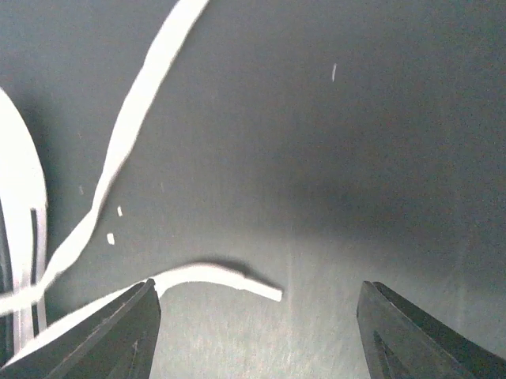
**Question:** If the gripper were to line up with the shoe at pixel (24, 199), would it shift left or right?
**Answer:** left

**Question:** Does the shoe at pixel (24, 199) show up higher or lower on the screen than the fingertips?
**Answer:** higher

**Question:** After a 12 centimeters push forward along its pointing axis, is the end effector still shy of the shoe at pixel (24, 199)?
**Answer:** no

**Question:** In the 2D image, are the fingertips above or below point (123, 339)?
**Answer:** above

